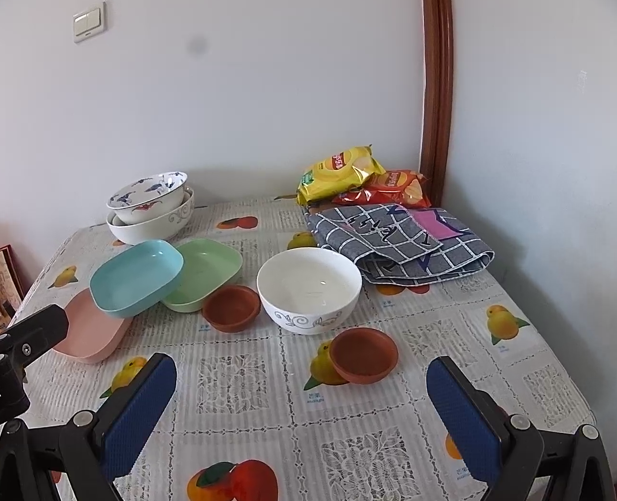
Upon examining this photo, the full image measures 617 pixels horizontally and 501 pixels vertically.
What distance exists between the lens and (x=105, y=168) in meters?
0.583

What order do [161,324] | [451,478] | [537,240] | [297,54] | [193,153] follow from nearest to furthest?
1. [451,478]
2. [161,324]
3. [537,240]
4. [297,54]
5. [193,153]

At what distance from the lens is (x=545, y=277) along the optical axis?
42.1 centimetres

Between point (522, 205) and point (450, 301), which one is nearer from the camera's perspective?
point (450, 301)

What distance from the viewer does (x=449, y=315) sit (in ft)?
1.186

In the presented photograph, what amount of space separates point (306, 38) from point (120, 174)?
54.0 cm

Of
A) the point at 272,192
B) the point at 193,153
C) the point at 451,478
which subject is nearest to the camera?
the point at 451,478

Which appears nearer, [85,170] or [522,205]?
[522,205]

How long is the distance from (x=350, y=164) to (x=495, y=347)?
16.67 inches

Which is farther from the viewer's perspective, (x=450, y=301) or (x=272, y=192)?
(x=272, y=192)

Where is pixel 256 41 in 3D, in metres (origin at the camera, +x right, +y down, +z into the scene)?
(-0.110, -0.463, 0.524)

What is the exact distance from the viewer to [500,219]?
1.760 ft

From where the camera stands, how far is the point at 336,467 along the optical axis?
211 millimetres

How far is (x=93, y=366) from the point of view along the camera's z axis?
29.1 cm

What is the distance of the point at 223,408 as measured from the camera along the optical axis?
0.854 ft

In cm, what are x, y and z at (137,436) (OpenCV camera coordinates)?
(-5.2, 5.6, 6.5)

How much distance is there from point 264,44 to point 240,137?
0.753ft

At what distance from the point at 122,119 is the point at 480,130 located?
0.812 meters

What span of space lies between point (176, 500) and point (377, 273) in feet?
1.204

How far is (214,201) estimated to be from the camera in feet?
2.270

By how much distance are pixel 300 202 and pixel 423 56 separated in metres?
0.508

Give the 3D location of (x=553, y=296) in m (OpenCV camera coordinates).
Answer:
(0.455, 0.074, 0.402)

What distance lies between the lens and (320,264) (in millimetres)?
390
